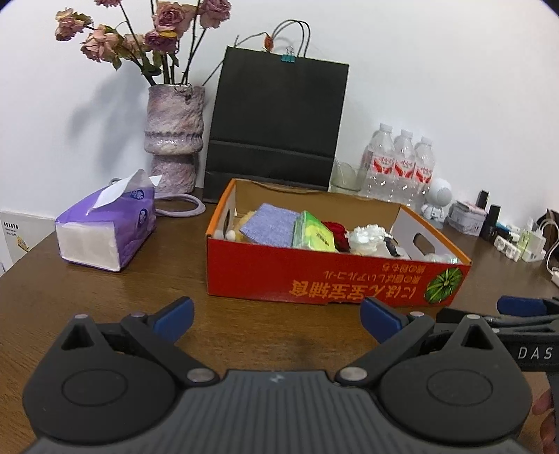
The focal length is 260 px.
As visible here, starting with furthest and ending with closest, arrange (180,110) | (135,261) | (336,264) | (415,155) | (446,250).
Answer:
(415,155) → (180,110) → (446,250) → (135,261) → (336,264)

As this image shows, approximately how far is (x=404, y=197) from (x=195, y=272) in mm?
561

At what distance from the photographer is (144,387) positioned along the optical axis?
4.9cm

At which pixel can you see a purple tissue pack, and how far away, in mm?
(104, 231), 248 mm

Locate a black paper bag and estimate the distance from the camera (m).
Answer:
(276,126), 0.486 m

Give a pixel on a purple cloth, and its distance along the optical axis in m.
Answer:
(271, 224), 0.302 m

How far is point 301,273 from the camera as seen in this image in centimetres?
26.0

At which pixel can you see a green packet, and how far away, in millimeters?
(313,234), 284 millimeters

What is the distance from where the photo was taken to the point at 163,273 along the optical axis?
0.966 feet

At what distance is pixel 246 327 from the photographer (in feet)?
0.794

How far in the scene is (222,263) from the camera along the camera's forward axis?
9.94 inches

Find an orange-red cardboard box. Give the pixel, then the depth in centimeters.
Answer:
(314, 279), 26.6 centimeters

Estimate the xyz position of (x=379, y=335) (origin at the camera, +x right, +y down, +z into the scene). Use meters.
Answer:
(0.050, 0.049, 0.115)

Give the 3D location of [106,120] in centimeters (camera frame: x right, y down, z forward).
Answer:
(-46.8, -31.2, 55.2)

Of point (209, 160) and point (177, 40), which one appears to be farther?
point (209, 160)

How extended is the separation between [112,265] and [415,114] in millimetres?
736

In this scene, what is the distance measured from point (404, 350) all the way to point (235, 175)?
49.1cm

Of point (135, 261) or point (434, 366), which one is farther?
point (135, 261)

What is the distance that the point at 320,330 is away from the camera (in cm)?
25.0

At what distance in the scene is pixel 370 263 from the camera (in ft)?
0.845

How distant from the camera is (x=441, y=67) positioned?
0.507m

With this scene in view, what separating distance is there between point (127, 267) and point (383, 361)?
31.5cm
